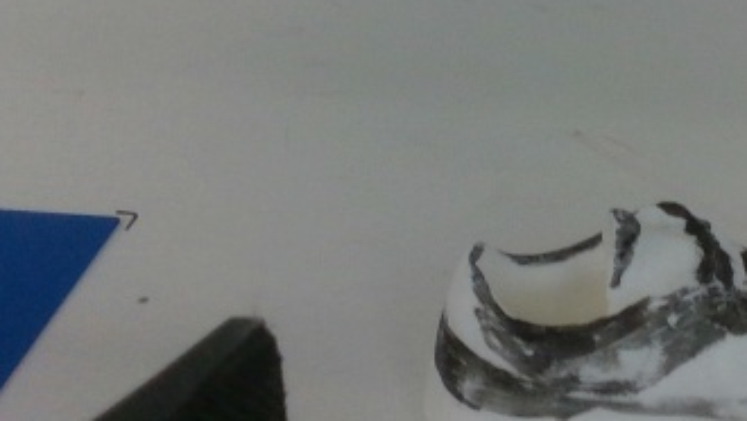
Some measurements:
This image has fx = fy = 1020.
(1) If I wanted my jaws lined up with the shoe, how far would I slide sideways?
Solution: Best guess: 2.6 cm right.
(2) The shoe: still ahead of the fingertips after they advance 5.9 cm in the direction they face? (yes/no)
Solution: Yes
